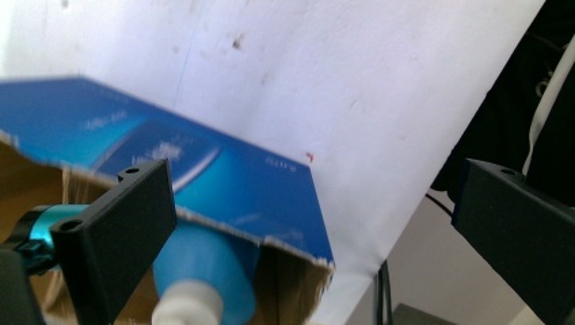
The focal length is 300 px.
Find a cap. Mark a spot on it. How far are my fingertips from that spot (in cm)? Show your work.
Where the fingertips would meet: at (312, 182), depth ≈ 11.4 cm
Cap: at (186, 308), depth ≈ 13.9 cm
Forward = object depth − fingertip depth = 13.9 − 11.4 = 2.5 cm
Right of the fingertips ≈ -5.8 cm
Down from the fingertips ≈ 6.2 cm
Straight-line distance = √(forward² + right² + down²) = √(2.5² + (-5.8)² + 6.2²) = 8.9 cm
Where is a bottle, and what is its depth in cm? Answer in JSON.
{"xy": [204, 268], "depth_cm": 15.9}
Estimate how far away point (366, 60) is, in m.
0.290
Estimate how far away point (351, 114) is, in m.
0.309
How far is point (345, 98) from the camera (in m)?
0.302
